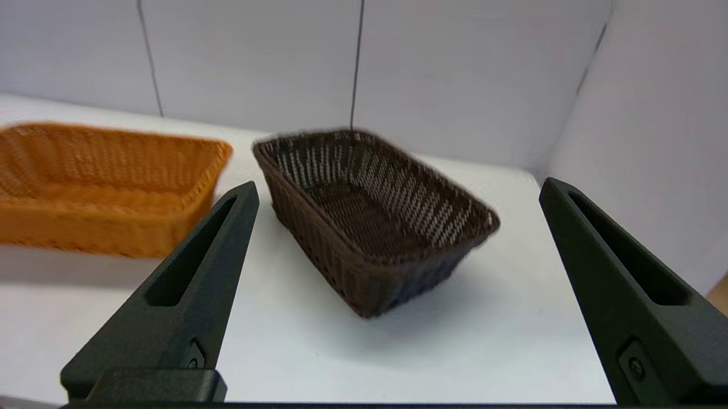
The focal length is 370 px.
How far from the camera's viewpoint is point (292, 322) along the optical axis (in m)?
0.381

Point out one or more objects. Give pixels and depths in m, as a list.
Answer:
- dark brown basket (372,218): 0.515 m

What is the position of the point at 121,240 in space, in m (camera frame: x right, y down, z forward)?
(-0.236, 0.026, 0.403)

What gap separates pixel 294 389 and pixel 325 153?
353 millimetres

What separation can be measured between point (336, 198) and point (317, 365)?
26.9 centimetres

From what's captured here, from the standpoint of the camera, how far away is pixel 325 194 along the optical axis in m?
0.557

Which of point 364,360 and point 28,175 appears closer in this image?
point 364,360

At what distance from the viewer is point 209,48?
669 mm

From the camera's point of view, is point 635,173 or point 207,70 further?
point 207,70

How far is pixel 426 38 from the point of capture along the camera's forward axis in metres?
0.621

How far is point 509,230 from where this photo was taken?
1.830 ft

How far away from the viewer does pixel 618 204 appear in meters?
0.511

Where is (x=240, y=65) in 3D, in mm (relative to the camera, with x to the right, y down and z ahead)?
(-170, -287, 681)

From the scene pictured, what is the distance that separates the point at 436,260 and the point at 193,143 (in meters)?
0.355

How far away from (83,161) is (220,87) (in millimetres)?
300

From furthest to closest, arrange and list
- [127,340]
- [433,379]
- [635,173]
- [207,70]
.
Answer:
[207,70]
[635,173]
[433,379]
[127,340]

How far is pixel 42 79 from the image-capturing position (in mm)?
728

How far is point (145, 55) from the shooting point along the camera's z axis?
685mm
